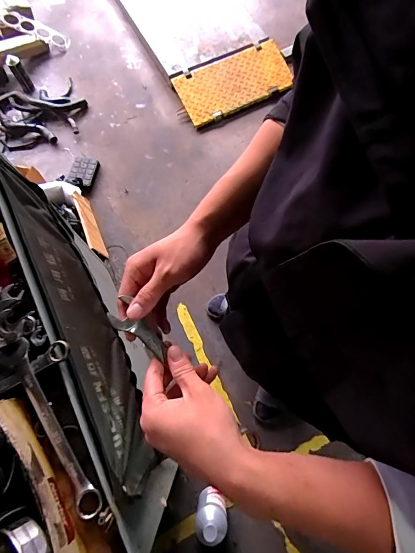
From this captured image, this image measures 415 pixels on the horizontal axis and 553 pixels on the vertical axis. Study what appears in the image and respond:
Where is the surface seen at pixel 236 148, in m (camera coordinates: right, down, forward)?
(0.157, -0.687, 1.673)

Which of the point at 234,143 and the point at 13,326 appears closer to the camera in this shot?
the point at 13,326

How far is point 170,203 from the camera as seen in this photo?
5.181 ft

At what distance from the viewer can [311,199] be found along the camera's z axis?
9.17 inches

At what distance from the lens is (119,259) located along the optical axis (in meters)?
1.502

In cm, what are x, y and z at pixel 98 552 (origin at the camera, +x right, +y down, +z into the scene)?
(-11.7, 29.2, 39.6)

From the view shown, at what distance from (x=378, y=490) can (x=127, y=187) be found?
63.43 inches

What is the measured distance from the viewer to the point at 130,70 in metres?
1.864

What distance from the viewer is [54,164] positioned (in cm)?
166.7

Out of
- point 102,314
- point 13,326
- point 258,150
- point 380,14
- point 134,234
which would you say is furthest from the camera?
point 134,234

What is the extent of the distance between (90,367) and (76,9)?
8.474ft

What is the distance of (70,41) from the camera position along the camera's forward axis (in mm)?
2014

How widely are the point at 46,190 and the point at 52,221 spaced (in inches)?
33.48

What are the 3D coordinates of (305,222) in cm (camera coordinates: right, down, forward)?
(7.4, -4.3, 24.3)

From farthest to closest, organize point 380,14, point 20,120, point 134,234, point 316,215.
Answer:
point 20,120, point 134,234, point 316,215, point 380,14

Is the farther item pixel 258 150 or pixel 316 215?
pixel 258 150

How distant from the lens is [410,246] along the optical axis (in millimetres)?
153

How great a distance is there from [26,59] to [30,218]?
193.6 centimetres

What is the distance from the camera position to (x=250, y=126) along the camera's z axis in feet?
5.675

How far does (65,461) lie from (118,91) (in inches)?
77.46

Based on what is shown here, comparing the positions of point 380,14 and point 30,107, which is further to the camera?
point 30,107

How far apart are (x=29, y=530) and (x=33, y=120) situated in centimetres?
197.5

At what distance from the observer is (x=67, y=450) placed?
1.367 ft
